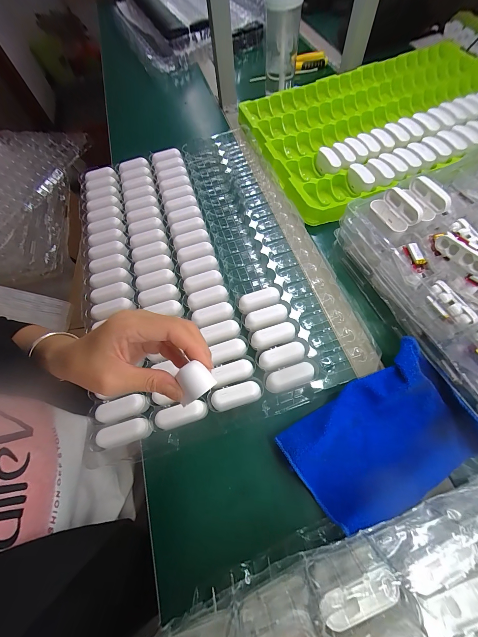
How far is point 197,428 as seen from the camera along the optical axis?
1.045 ft

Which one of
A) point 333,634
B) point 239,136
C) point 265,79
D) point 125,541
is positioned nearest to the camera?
point 333,634

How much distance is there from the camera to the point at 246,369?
322 millimetres

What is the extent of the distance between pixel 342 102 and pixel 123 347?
0.739 metres

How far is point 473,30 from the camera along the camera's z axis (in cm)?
97.9

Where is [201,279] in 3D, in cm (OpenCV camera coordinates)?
(-5.8, -6.2, 38.4)

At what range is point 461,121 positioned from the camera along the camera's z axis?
1.556 feet

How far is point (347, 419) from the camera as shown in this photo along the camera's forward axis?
0.962 ft

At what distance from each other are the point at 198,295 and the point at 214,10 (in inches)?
22.26

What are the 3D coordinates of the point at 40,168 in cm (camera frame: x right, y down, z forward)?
(-67.9, -51.3, 83.3)

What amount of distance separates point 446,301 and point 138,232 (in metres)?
0.476

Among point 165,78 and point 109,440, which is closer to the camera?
point 109,440

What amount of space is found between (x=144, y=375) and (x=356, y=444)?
0.844 ft

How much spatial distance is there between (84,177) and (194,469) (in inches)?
23.49

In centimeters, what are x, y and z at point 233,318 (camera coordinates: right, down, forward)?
(-0.8, 0.0, 35.9)

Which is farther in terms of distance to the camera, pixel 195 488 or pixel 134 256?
pixel 134 256

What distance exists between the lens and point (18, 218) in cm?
71.8

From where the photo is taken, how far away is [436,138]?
18.49 inches

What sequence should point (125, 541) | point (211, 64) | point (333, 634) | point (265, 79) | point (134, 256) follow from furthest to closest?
point (211, 64), point (265, 79), point (134, 256), point (125, 541), point (333, 634)

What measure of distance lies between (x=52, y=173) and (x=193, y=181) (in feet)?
2.098

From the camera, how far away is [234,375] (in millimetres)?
321

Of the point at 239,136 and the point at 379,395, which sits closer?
the point at 379,395

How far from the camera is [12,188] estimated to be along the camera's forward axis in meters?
0.770
